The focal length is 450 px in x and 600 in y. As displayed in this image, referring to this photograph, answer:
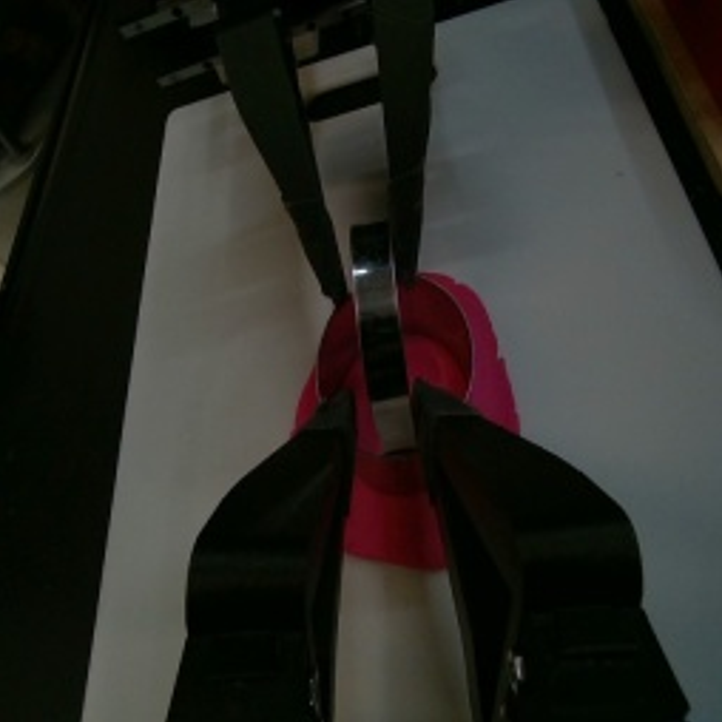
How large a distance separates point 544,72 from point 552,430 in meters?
0.171

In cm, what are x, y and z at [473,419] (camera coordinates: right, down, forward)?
(2.9, 1.1, 11.4)

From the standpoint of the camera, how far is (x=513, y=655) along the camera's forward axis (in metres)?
0.077

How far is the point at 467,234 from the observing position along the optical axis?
0.235 metres

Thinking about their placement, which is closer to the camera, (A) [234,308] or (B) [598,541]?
(B) [598,541]

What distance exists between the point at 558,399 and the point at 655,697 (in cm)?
14.1

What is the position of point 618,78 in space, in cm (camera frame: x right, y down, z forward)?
(14.7, -12.1, 25.2)

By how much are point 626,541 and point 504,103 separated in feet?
0.780

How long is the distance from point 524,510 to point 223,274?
0.735 ft

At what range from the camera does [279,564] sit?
71 millimetres

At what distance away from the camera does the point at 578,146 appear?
23.9 centimetres

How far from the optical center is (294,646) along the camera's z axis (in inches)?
2.74

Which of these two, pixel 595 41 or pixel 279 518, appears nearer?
pixel 279 518

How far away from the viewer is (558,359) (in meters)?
0.201

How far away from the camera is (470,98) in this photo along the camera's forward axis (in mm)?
270

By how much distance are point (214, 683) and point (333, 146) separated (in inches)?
10.22

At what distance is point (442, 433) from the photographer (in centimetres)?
11.2

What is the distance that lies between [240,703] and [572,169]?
24.3 cm

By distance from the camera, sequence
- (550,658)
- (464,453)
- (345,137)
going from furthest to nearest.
1. (345,137)
2. (464,453)
3. (550,658)

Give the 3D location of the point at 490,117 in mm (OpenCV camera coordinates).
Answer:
(76, -107, 260)

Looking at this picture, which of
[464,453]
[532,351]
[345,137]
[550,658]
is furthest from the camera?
[345,137]

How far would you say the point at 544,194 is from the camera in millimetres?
233

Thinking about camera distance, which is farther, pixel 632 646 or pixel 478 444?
pixel 478 444
